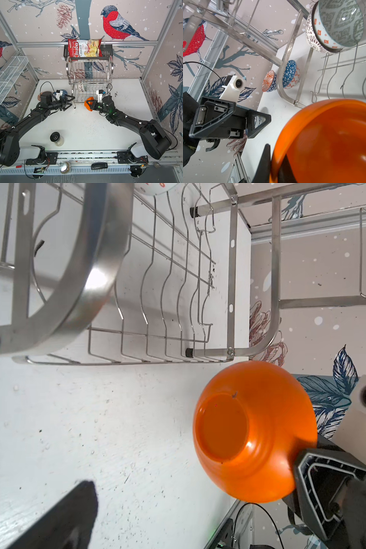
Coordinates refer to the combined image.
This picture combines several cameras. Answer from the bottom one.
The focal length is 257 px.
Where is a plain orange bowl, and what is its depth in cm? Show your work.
Pixel: (250, 435)
Edge pixels: (198, 402), (297, 453)
Size in the image = √((297 − 198)² + (453 − 402)²) = 111 px
Physical size ≈ 8.1 cm
Depth = focal length × physical size / size in the image = 257 × 8.1 / 111 = 18.8 cm
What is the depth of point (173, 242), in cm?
38.9
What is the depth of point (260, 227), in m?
0.826
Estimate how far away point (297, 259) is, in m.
0.802
